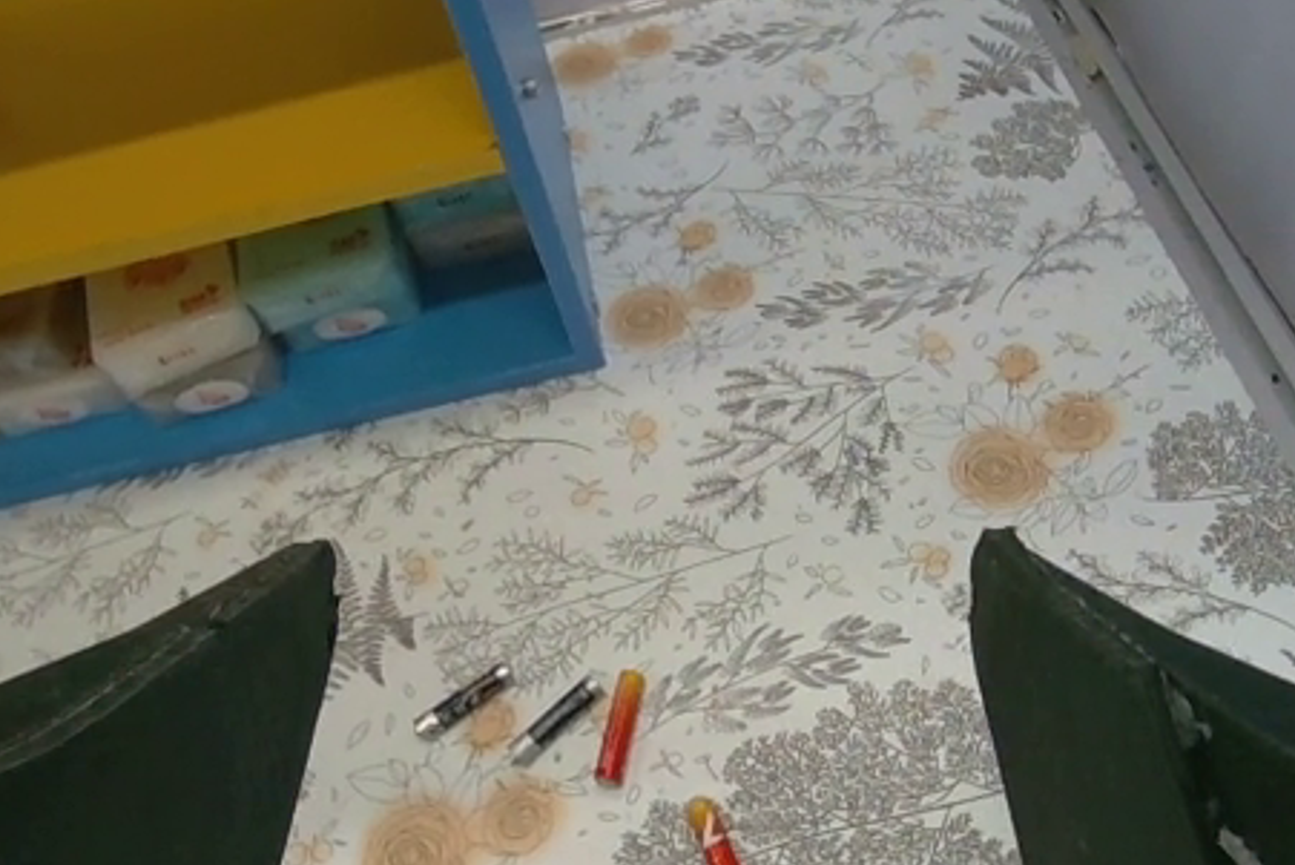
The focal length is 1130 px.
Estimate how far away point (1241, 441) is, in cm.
46.3
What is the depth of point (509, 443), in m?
0.520
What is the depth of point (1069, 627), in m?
0.114
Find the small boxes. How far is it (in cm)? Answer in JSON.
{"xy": [170, 326], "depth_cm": 50.3}
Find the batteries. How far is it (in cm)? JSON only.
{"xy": [621, 728], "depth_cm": 42.9}
